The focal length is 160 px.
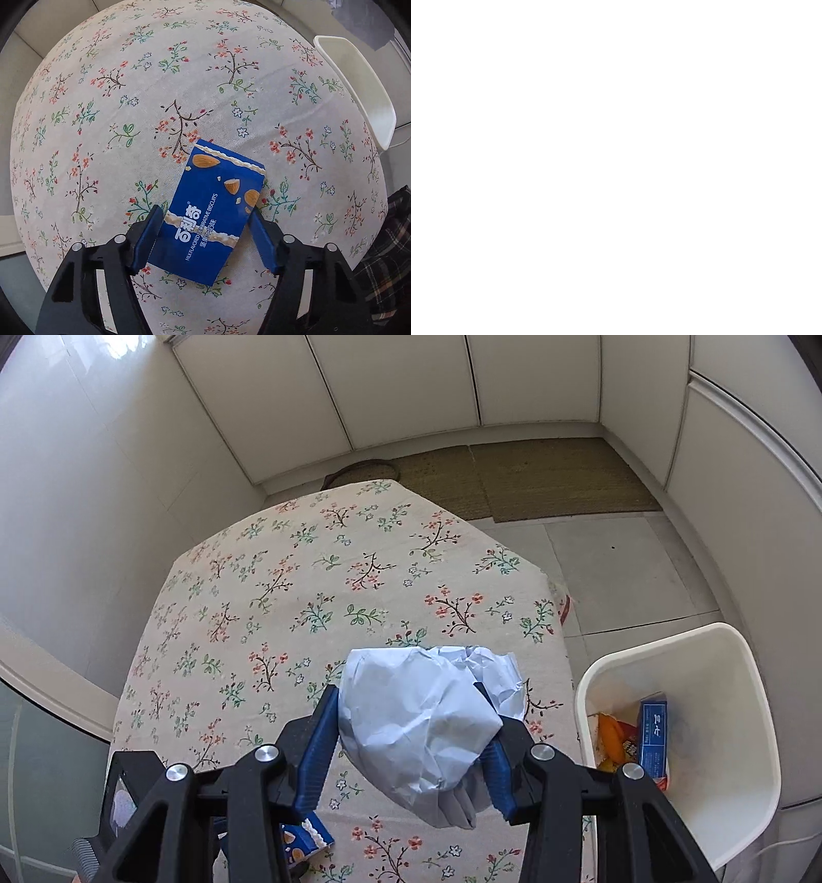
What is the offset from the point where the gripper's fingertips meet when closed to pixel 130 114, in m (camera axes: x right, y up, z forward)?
(-0.070, 0.085, 0.001)

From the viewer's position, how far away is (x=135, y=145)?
12.8cm

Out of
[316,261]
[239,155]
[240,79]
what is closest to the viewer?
[316,261]

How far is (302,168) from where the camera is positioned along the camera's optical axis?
0.412 ft

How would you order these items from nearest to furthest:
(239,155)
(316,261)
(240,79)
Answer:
(316,261)
(239,155)
(240,79)

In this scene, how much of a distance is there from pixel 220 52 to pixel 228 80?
44 millimetres

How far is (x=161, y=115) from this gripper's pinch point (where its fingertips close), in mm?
90

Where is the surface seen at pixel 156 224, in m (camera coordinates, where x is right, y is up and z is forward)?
(-0.033, -0.038, 0.100)

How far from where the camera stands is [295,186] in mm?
124

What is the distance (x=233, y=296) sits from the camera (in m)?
0.113

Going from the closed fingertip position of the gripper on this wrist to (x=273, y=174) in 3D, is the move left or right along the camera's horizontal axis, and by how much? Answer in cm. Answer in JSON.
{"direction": "right", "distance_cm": 5.7}

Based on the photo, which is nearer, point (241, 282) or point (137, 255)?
point (137, 255)

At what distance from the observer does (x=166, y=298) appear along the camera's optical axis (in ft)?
0.370

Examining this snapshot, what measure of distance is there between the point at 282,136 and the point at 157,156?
0.109 metres

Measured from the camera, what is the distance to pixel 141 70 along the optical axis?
13.7 centimetres

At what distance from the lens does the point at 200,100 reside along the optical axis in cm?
13.1

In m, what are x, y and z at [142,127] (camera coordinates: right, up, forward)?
(-0.055, 0.036, 0.130)

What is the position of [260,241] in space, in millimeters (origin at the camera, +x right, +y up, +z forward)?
(34, -46, 87)

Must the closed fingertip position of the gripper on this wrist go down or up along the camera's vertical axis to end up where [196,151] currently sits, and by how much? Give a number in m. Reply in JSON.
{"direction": "up", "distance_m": 0.046}

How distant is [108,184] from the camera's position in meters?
0.125

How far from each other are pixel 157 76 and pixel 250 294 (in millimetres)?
233

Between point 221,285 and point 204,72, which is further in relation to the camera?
point 204,72

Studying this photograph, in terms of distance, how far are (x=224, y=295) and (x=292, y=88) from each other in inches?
8.53

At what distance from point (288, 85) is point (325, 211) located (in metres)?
0.135

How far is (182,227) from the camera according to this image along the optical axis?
106 millimetres

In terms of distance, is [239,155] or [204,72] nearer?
[239,155]

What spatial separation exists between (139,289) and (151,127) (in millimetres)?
157
